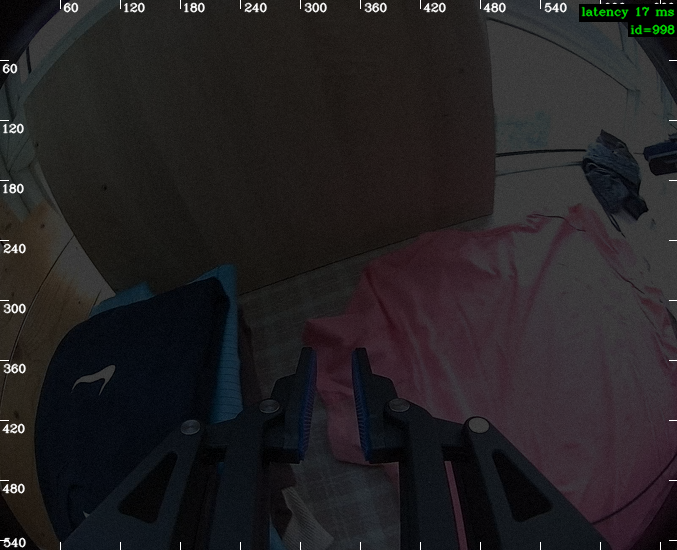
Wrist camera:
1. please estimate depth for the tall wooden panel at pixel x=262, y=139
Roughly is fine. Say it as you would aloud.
one hundred seventy-six millimetres
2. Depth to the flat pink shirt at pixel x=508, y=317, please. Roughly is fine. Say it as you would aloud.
one hundred eighty-nine millimetres
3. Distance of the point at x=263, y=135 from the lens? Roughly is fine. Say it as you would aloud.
one hundred seventy-four millimetres
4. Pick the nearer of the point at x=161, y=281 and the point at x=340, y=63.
the point at x=340, y=63
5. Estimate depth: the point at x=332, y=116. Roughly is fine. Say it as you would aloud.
one hundred seventy-three millimetres
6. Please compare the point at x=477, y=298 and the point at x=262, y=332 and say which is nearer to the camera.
the point at x=477, y=298
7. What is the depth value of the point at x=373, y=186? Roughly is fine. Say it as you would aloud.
two hundred twenty-eight millimetres
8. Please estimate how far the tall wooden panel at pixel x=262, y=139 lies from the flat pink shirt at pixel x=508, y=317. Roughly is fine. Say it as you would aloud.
two hundred fifty-three millimetres
